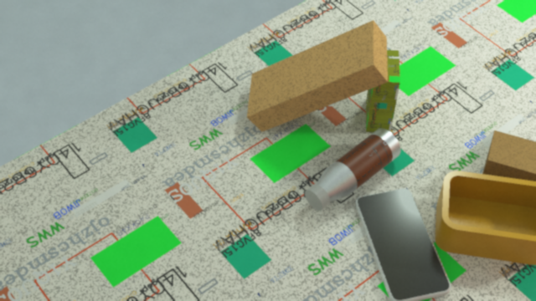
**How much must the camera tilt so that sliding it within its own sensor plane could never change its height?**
39 deg

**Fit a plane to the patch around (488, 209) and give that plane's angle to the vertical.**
90 deg

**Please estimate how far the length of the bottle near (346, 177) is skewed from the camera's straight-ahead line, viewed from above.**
47 deg

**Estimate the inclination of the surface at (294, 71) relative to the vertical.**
55 deg

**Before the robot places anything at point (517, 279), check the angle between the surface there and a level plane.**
0 deg

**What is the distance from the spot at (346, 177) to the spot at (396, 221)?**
0.079 m

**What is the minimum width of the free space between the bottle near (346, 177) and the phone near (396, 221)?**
0.009 m

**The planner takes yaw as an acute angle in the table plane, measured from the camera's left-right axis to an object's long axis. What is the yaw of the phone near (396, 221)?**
77 deg

